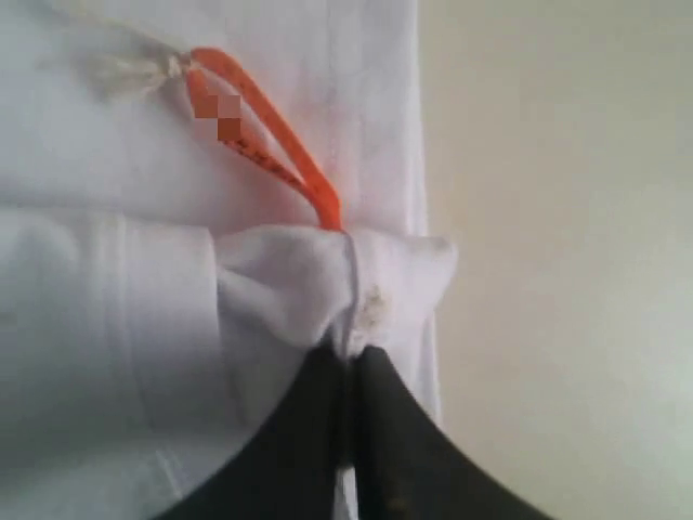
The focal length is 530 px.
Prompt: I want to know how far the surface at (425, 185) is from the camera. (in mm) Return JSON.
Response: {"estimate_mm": 137}

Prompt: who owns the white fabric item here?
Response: I can't tell who owns it from the photo.

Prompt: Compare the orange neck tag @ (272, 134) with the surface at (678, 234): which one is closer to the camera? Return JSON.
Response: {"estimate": "orange neck tag @ (272, 134)"}

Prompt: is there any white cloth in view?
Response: Yes, there is.

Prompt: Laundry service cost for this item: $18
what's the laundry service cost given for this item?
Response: $18

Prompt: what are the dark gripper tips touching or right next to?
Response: The dark gripper tips are right up against the bunched white fabric.

